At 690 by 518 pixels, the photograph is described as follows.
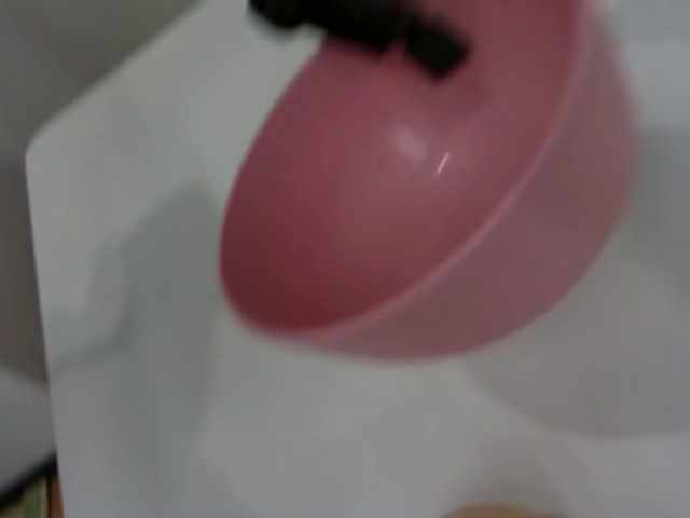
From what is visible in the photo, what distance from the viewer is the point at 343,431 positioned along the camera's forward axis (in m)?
0.301

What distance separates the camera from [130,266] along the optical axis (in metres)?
0.446

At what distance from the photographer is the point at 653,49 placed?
0.310 metres

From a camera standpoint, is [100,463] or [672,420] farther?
[100,463]

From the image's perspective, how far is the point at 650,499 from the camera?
224 millimetres

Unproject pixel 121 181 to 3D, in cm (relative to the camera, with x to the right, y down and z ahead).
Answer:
(-17.7, -6.0, 50.4)

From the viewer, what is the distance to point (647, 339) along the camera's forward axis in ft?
0.826

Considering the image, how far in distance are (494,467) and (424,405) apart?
41 millimetres

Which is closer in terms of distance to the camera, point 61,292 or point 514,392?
point 514,392

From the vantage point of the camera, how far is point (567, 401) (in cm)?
25.5

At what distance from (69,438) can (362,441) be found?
21.0cm

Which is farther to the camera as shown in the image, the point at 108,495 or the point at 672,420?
the point at 108,495

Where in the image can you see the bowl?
[421, 183]

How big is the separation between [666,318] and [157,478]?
0.261 meters

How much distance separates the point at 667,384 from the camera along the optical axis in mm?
240

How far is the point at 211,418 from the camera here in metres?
0.347

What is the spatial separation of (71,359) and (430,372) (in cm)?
25.9

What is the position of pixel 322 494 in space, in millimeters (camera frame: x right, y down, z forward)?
(-13, 104, 292)
